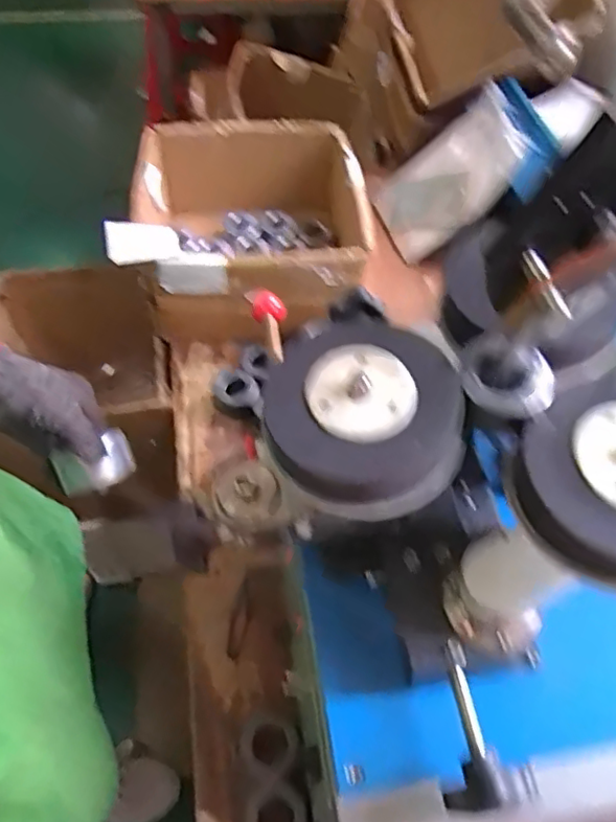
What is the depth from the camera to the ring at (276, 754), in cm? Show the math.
Edges: (268, 715), (268, 777)
True size parallel to the image plane ≈ 6.4 cm
Apparent size = 777 - 715 = 62 px
Focal length ≈ 640 px
Depth = focal length × true size / apparent size = 640 × 6.4 / 62 = 66.1 cm
